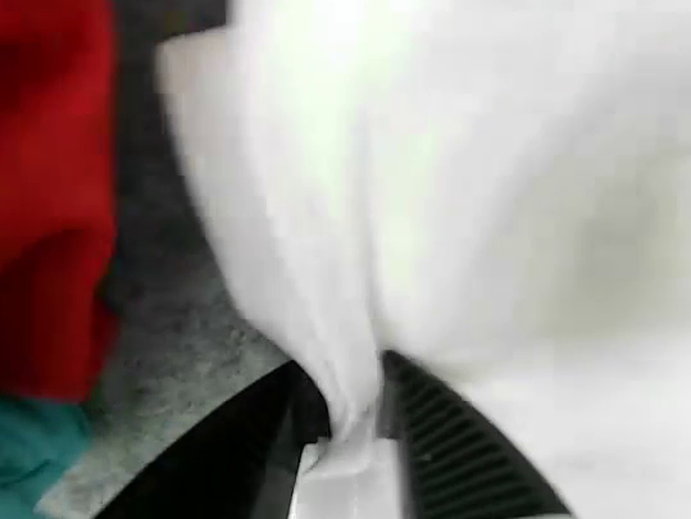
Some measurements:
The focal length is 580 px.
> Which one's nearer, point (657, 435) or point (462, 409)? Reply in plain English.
Closer: point (462, 409)
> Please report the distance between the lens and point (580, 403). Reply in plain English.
It's roughly 13.4 cm from the lens.
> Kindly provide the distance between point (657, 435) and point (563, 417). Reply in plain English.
approx 2.3 cm
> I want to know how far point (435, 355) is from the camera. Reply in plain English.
I'd estimate 12.7 cm.
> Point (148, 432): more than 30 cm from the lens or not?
nope
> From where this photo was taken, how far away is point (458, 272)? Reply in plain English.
It's roughly 12.0 cm from the lens.
